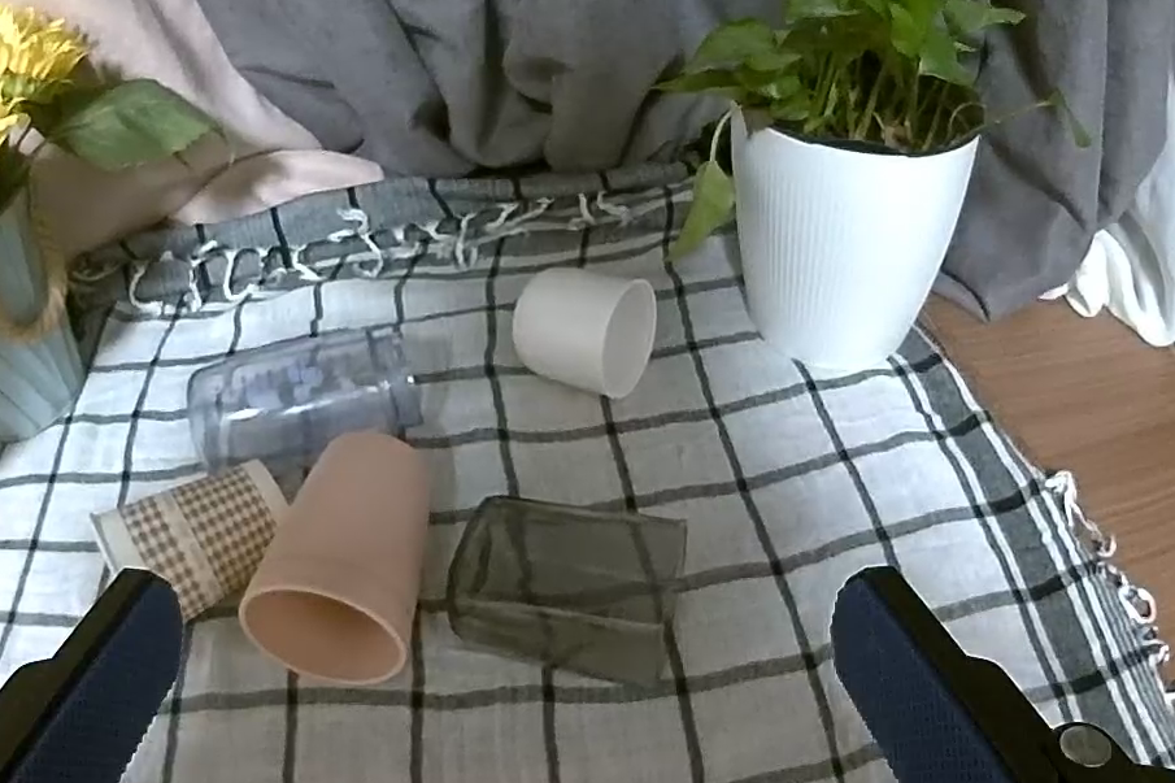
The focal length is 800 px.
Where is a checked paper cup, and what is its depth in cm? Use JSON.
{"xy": [190, 540], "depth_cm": 34.7}
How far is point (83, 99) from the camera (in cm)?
45.2
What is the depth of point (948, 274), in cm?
48.8
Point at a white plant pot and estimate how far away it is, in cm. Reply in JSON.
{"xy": [852, 248], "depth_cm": 38.4}
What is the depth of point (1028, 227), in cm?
43.1
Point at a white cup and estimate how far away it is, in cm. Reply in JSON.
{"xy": [588, 329], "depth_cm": 42.2}
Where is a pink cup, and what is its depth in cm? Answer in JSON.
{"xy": [346, 560], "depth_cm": 31.5}
